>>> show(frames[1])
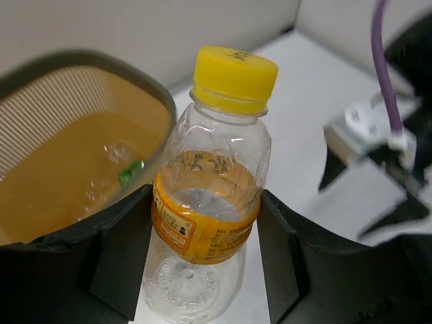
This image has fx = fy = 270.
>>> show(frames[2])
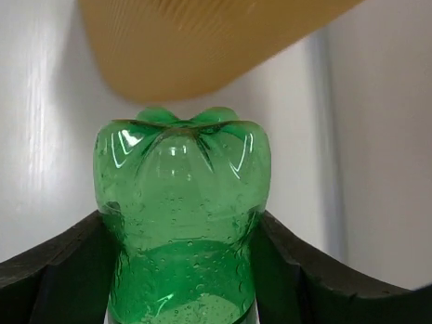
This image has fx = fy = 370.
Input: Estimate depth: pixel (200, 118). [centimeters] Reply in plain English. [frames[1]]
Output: The range from the camera to pixel (200, 118) is 11.6 centimetres.
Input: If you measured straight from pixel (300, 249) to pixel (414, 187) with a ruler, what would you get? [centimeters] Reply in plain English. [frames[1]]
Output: As the crow flies, pixel (300, 249) to pixel (414, 187) is 23.2 centimetres.
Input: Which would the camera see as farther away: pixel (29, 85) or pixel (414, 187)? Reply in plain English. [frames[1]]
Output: Comparing pixel (29, 85) with pixel (414, 187), the object at greater depth is pixel (29, 85).
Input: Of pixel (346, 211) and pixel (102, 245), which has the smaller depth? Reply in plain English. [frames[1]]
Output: Depth-wise, of pixel (346, 211) and pixel (102, 245), the nearer is pixel (102, 245).
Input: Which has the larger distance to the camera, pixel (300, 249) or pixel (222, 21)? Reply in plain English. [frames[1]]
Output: Of the pair pixel (300, 249) and pixel (222, 21), the one farther out is pixel (222, 21).
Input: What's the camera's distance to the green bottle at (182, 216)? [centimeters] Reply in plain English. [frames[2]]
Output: The range from the camera to the green bottle at (182, 216) is 11.7 centimetres.
